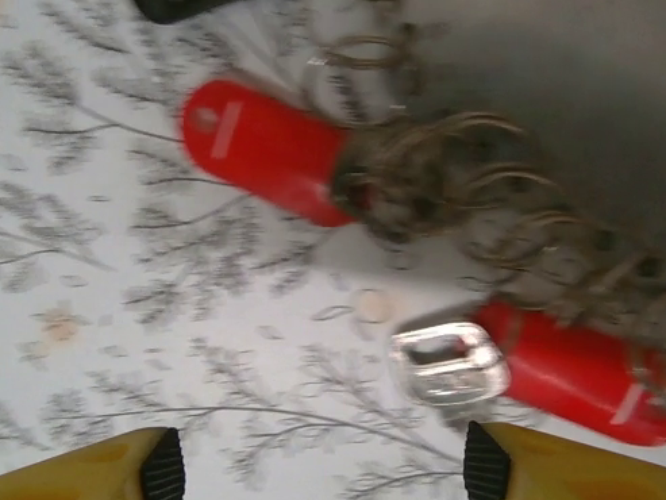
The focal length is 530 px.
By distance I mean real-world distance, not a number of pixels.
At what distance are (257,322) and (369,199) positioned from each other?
1.82 inches

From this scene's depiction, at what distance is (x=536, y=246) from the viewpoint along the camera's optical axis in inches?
4.38

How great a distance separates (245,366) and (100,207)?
58mm

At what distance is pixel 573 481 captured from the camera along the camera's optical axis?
2.74 inches

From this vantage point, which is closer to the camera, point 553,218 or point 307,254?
point 553,218

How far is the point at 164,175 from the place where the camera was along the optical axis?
0.432 ft

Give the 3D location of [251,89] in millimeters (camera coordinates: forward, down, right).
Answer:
(118, -36, -18)

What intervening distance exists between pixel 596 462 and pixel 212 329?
0.314 ft

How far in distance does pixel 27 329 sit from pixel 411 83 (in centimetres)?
13.5

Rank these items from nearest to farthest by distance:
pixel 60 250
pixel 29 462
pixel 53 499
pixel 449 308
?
pixel 53 499 → pixel 449 308 → pixel 60 250 → pixel 29 462

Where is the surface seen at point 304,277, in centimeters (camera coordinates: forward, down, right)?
(12.8, 0.7, -0.7)

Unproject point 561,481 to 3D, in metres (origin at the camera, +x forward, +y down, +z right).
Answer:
(0.069, 0.030, 0.030)

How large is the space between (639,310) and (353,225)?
62 mm

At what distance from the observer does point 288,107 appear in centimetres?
11.7

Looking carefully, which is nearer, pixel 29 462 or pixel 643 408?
pixel 643 408

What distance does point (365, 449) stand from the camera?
13.6 centimetres

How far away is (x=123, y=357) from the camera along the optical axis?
15.1 cm

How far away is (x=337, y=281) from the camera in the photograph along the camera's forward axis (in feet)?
0.41

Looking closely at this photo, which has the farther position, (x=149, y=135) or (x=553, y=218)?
(x=149, y=135)

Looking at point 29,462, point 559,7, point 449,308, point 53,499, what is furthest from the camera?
point 29,462

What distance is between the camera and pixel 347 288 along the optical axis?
0.13 m

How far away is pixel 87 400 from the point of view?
6.30 inches

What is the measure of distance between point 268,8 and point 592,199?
3.09 inches
